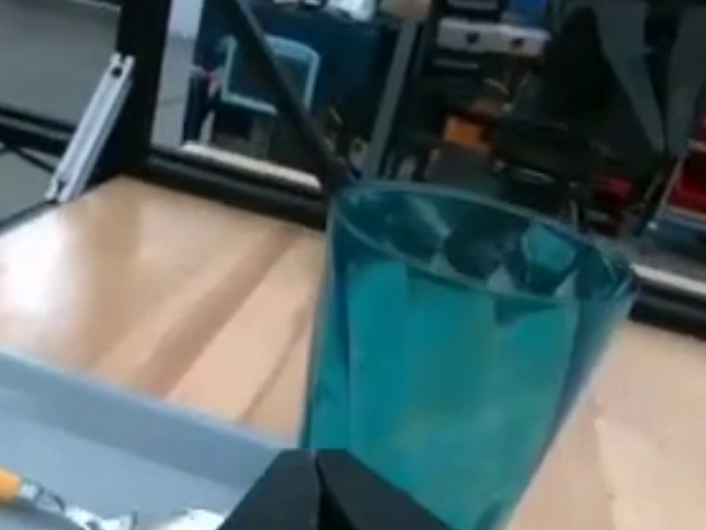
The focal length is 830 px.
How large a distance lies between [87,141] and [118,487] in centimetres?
41.9

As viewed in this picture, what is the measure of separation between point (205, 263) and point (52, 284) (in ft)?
0.413

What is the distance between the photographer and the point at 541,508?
0.413m

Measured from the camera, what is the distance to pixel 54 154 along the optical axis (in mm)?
765

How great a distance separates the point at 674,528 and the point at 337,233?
0.290 metres

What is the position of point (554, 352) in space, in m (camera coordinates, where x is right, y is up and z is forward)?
(0.050, -0.023, 0.217)

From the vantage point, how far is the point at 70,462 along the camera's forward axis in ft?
1.126

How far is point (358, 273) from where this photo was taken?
0.734 ft

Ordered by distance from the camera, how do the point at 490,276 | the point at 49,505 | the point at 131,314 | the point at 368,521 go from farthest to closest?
the point at 131,314 > the point at 49,505 > the point at 490,276 > the point at 368,521

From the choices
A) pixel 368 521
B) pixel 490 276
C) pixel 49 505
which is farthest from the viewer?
pixel 49 505

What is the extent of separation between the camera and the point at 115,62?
2.331ft

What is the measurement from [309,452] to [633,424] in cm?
46.1

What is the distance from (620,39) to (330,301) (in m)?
0.200

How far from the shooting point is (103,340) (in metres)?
0.456

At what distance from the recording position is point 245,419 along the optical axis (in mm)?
416

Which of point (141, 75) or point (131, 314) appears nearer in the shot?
point (131, 314)

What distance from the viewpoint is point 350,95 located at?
2.335 metres

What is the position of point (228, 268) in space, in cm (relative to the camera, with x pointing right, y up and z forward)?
(-9.2, -0.3, 60.2)

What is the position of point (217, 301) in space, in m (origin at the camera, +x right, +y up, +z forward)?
(-0.090, -0.025, 0.544)

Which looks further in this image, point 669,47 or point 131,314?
point 131,314

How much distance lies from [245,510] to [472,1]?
344mm

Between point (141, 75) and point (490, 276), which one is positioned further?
point (141, 75)

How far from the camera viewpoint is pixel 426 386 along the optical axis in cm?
21.9
